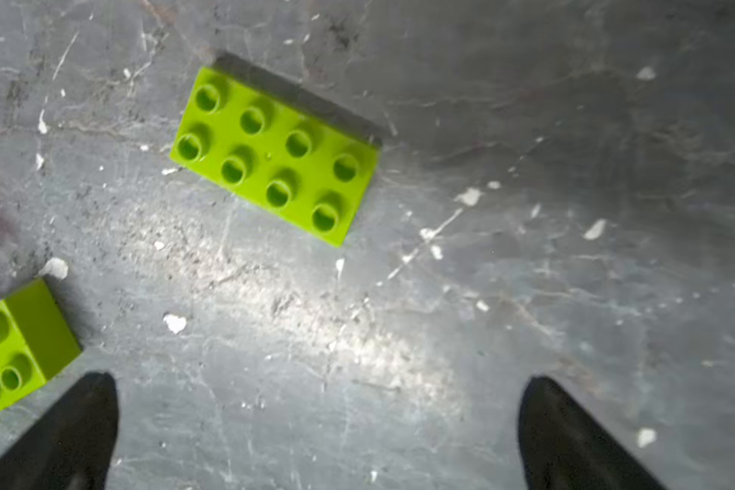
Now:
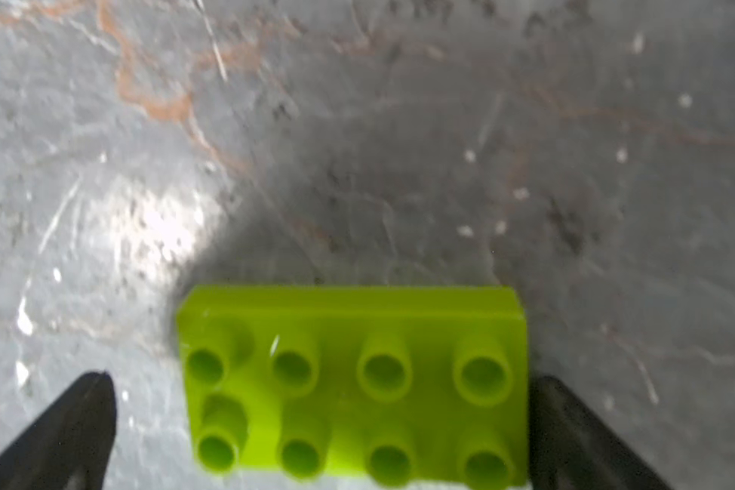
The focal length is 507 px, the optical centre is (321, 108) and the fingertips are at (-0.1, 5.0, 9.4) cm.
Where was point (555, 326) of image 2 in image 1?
[338, 93]
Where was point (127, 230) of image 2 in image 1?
[104, 60]
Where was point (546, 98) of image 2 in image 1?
out of view
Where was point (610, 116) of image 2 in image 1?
out of view
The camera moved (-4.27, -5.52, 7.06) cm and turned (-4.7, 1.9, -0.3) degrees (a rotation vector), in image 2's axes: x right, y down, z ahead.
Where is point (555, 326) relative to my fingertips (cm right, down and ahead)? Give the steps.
Same point in image 1: (338, 93)
Lens distortion: small
With the camera's turn undone = (338, 93) rotated by (4.7, -1.9, 0.3) degrees = (321, 51)
Parallax in y = 51 − 326 = -275 px
Pixels from centre = 51 − 108 = -57 px
Depth = (focal length × move down − pixels from centre × move ahead) ÷ parallax = (507 × (-5.52) − (-57) × 7.06) ÷ (-275) = (-2798.64 − (-402.42)) ÷ (-275) = -2396.22 ÷ (-275) = 8.7 cm
Right of the camera ≈ 4.1 cm
Down from the camera ≈ 3.5 cm
Offset = (right, down, depth) − fingertips = (4.1, 3.5, 8.7) − (-0.1, 5.0, 9.4) = (4.2, -1.5, -0.7) cm
Is that point where the fingertips would close? maybe
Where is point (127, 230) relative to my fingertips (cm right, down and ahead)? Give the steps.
Same point in image 1: (104, 60)
Lens distortion: small
With the camera's turn undone = (104, 60) rotated by (4.7, -1.9, 0.3) degrees = (82, 15)
Parallax in y = 15 − 230 = -215 px
Pixels from centre = 15 − 108 = -93 px
Depth = (focal length × move down − pixels from centre × move ahead) ÷ parallax = (507 × (-5.52) − (-93) × 7.06) ÷ (-215) = (-2798.64 − (-656.58)) ÷ (-215) = -2142.06 ÷ (-215) = 10.0 cm
Right of the camera ≈ -3.8 cm
Down from the camera ≈ 2.2 cm
Offset = (right, down, depth) − fingertips = (-3.8, 2.2, 10.0) − (-0.1, 5.0, 9.4) = (-3.7, -2.8, 0.6) cm
Is that point where the fingertips would close? no
